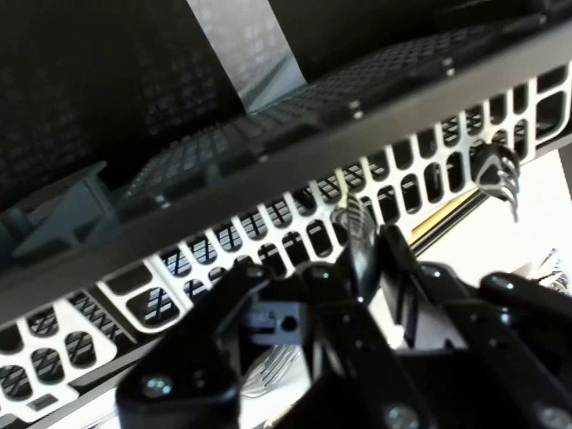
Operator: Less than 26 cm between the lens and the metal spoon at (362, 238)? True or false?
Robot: True
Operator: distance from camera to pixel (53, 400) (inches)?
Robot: About 8.5 in
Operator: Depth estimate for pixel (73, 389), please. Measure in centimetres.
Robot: About 21.4 cm
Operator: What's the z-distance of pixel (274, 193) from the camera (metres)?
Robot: About 0.121 m
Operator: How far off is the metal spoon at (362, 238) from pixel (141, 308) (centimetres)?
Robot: About 11.2 cm
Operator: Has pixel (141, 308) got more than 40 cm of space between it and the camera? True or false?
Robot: False
